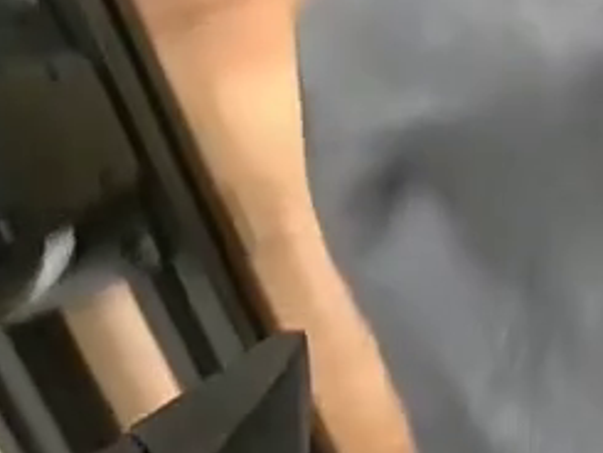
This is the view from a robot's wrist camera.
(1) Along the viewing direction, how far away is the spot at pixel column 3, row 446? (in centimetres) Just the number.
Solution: 19.8
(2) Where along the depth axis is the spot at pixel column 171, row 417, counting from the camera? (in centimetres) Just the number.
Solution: 8.4
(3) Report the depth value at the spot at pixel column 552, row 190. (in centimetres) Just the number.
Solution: 16.4
